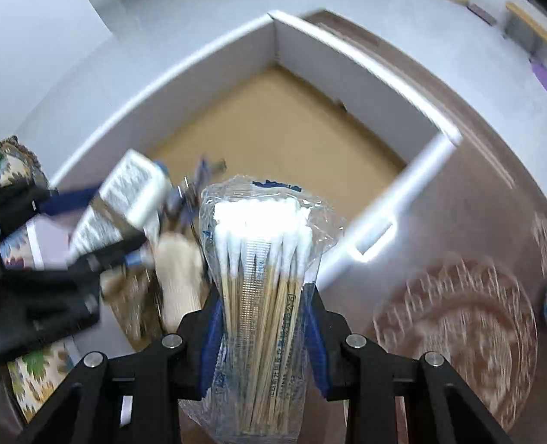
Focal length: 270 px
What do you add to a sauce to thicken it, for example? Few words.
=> A cornstarch slurry
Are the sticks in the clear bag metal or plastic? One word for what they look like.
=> Wooden
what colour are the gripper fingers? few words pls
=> Black
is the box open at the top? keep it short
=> Yes, it's open
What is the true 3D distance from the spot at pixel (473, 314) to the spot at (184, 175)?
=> ~39.9 centimetres
